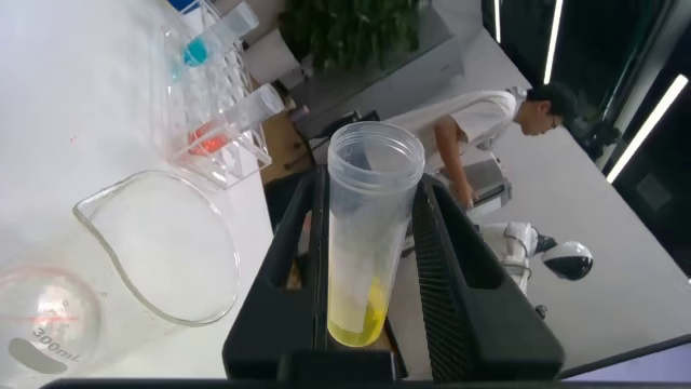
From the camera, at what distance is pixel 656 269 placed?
247.4 centimetres

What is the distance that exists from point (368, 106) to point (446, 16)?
1.219 metres

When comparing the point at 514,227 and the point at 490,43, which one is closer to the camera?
the point at 514,227

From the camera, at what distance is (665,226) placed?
159.86 inches

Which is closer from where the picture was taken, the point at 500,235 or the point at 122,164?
the point at 122,164

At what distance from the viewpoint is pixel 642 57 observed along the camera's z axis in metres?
3.380

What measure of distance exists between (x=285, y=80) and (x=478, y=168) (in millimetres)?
2362

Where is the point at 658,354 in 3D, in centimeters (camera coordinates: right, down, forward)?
(188.5, 93.5, 207.4)

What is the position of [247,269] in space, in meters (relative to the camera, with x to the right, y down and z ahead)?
(-0.107, 0.080, 0.394)

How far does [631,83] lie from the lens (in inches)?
145.09

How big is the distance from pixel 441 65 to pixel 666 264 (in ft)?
7.800

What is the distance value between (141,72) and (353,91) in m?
3.094

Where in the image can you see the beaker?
(140, 270)

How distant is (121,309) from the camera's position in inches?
5.40

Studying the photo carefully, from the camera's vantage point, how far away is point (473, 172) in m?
1.925

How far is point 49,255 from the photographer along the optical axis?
0.150m

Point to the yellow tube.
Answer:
(365,238)

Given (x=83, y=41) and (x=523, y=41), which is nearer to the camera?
(x=83, y=41)

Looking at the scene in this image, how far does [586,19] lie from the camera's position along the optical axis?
3.914 meters
